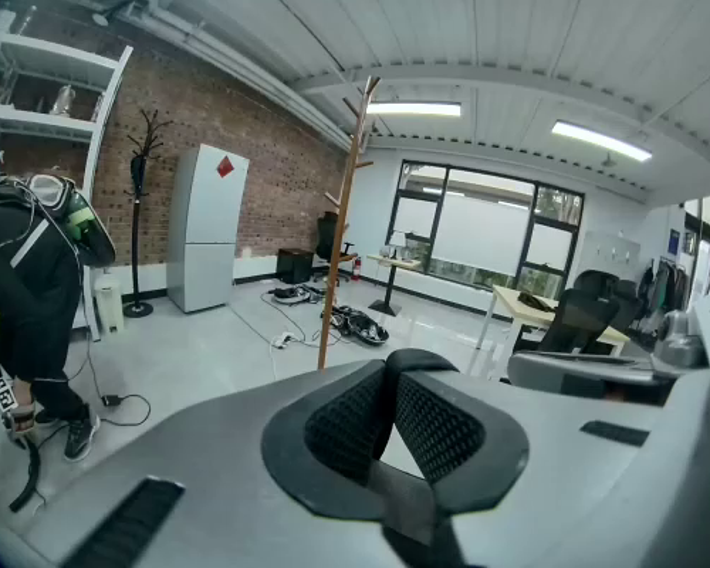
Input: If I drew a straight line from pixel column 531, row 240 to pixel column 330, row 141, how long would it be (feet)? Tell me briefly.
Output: approx 13.1 ft
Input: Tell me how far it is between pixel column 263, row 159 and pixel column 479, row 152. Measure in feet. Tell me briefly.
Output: Roughly 10.8 ft.
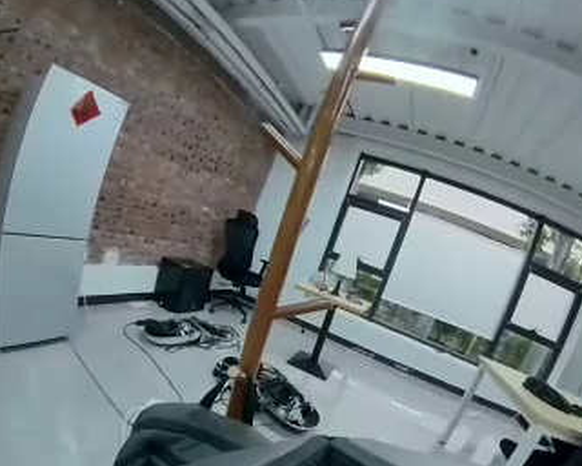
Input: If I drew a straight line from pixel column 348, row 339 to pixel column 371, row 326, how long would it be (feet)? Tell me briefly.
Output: approx 1.1 ft
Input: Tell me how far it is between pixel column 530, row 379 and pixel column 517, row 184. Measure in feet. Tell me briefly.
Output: Roughly 8.3 ft.
